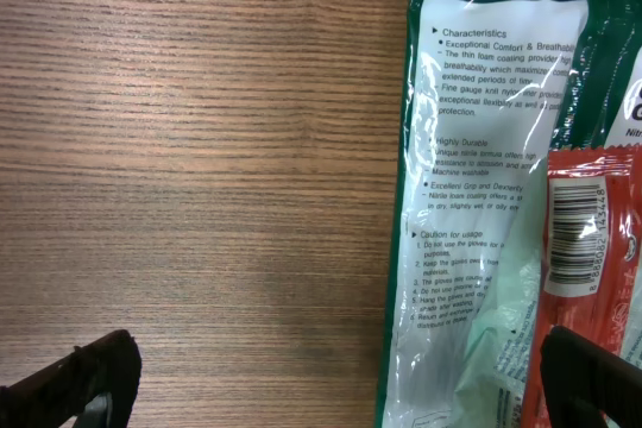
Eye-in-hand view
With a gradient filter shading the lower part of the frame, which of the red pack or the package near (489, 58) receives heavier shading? The red pack.
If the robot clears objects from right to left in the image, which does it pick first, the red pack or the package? The red pack.
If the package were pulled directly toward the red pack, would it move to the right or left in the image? Right.
